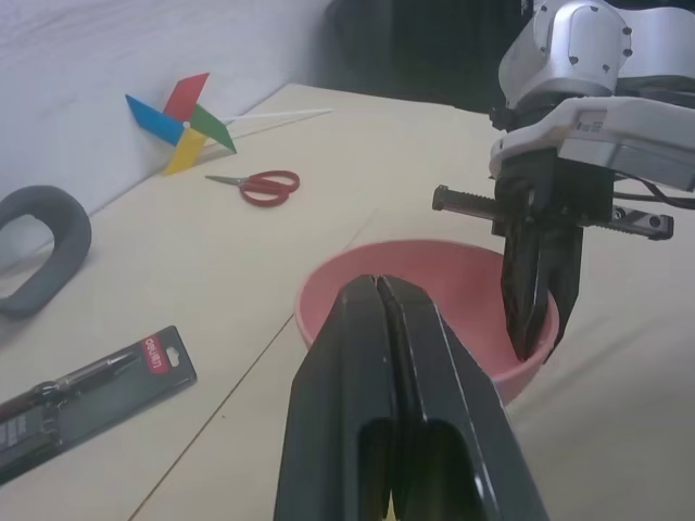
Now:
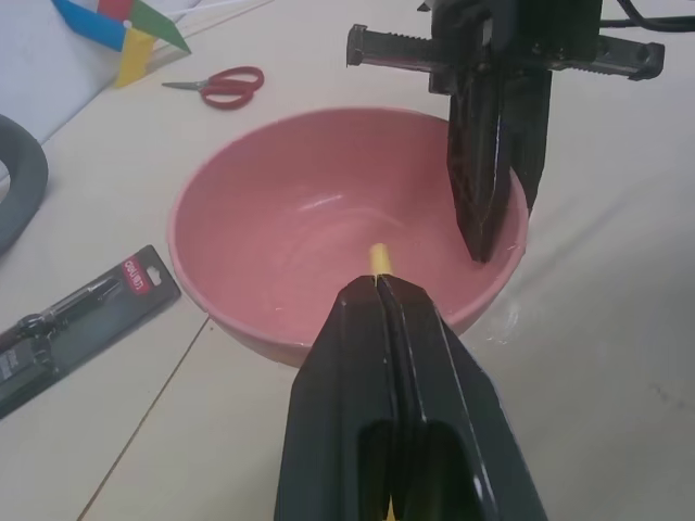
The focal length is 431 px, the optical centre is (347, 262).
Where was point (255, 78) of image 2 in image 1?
[292, 182]
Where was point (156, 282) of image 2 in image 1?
[174, 363]
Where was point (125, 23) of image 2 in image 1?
[184, 123]
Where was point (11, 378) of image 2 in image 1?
[15, 445]
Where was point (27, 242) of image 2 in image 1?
[56, 307]
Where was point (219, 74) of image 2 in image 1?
[259, 174]
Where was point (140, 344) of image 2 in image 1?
[149, 425]
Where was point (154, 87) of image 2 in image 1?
[199, 178]
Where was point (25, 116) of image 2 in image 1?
[80, 191]
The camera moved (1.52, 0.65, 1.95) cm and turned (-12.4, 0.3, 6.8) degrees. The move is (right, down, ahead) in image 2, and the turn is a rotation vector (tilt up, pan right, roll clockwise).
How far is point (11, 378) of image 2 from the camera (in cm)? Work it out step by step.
Same point in image 1: (15, 445)
Lens distortion: small
With the camera's turn undone = (15, 445) rotated by (12.4, -0.3, -6.8) degrees = (53, 378)
Parallax in x = 53 - 11 = 42 px
Pixels from centre = 53 - 347 = -294 px
Depth = (focal length × move right - pixels from centre × move ahead) / parallax = (431 × 1.52 - (-294) × 1.95) / 42 = (655.12 - (-573.3)) / 42 = 1228.42 / 42 = 29.2 cm
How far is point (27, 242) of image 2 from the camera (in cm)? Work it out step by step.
Same point in image 1: (56, 307)
Lens distortion: small
With the camera's turn undone = (56, 307) rotated by (12.4, -0.3, -6.8) degrees = (57, 248)
Parallax in x = 57 - 27 = 30 px
Pixels from centre = 57 - 347 = -290 px
Depth = (focal length × move right - pixels from centre × move ahead) / parallax = (431 × 1.52 - (-290) × 1.95) / 30 = (655.12 - (-565.5)) / 30 = 1220.62 / 30 = 40.7 cm
